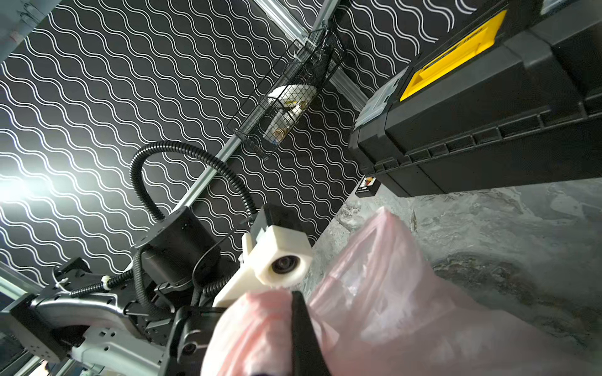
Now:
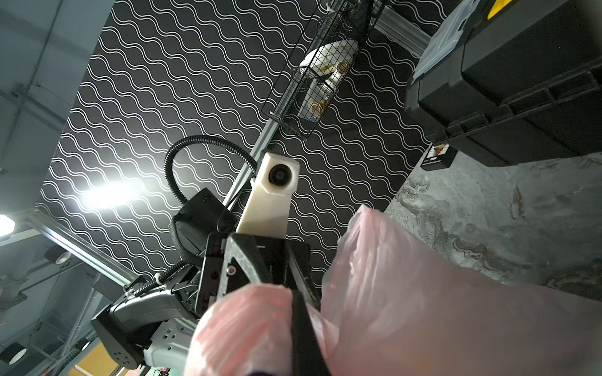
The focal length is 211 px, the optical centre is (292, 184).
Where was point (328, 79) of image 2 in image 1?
[291, 111]
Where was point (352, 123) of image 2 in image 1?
[305, 151]
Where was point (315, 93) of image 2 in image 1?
[280, 121]
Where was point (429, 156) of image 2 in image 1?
[361, 186]
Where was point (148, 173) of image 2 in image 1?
[85, 167]
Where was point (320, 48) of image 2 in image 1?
[288, 86]
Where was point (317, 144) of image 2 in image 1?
[274, 164]
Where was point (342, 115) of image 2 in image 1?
[297, 143]
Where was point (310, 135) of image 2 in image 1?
[269, 156]
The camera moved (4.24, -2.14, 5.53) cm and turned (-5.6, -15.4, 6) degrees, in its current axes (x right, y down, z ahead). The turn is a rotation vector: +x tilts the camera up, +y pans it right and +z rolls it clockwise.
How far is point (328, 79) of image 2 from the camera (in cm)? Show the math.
Same point in image 1: (291, 111)
Lens distortion: small, but non-square pixels can throw off triangulation
Depth by eye ~ 45.5 cm
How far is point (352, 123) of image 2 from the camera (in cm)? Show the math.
Same point in image 1: (305, 151)
Lens distortion: small
With the camera's turn undone = (305, 151) rotated by (5.6, 15.4, -6) degrees = (360, 123)
Shift in x = 360 - 352 = 8 px, too small to triangulate
Depth by eye ~ 61.4 cm
